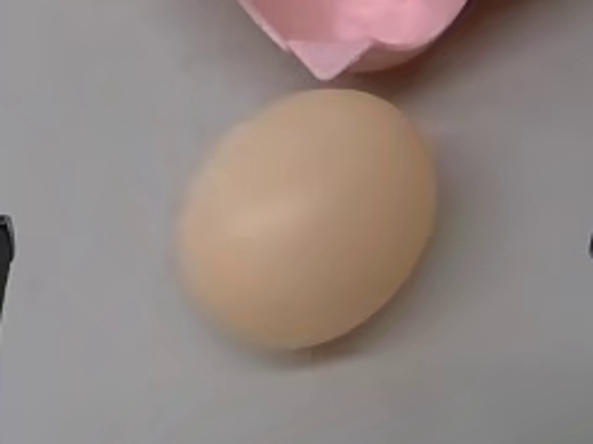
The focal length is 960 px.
[request] Starting a slow upward pan at the bottom of the picture, which would a viewer see before the other: the empty cup or the egg at pixel x=307, y=220?
[A] the empty cup [B] the egg
[reply] B
[request] Reading the photo row by row from the bottom, which of the egg at pixel x=307, y=220 or the empty cup would you reach first?
[A] the empty cup [B] the egg
[reply] B
